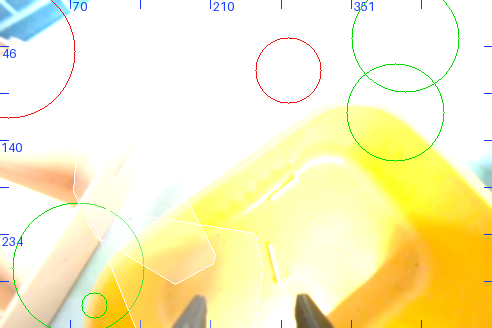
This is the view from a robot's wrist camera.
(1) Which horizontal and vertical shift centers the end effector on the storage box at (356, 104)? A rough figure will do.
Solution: Right: 7 cm; up: 7 cm
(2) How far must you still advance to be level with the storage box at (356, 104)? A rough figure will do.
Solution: Approximately 8 cm
